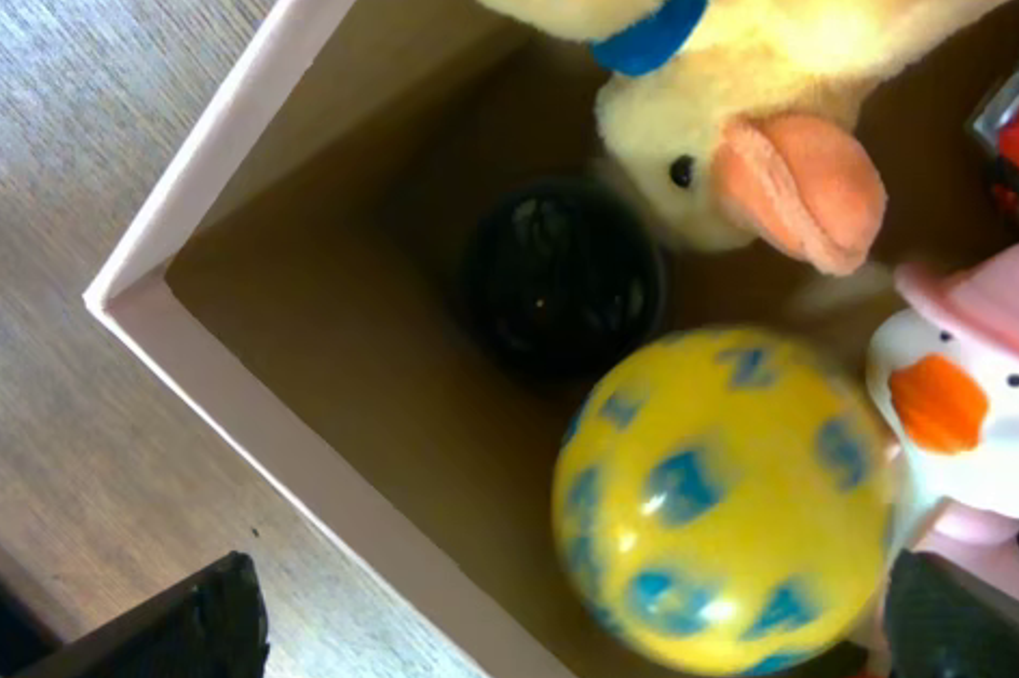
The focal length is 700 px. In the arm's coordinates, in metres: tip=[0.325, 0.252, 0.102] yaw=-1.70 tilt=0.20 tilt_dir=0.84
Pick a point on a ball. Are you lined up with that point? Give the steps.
Ball: pixel (722, 489)
Going straight down, the gripper lands at: (606, 474)
Error right in the picture ≈ 0.020 m
Error up in the picture ≈ 0.000 m
Picture right, in the arm's axes = (cos(yaw), sin(yaw)) = (cos(-1.70), sin(-1.70)) = (-0.129, -0.992)
Picture up, in the arm's axes = (-sin(yaw), cos(yaw)) = (0.992, -0.129)
Move = error right * picture right + error up * picture up = 0.020 * (-0.129, -0.992) + 0.000 * (0.992, -0.129) = (-0.003, -0.020) m
Goal = tip + move = (0.325, 0.252) + (-0.003, -0.020) = (0.322, 0.232) m
Distance to move = sqrt((-0.003)^2 + (-0.020)^2) = 0.02022 m
Lined up (within 0.02 m)? 0.02022 >= 0.02, so no
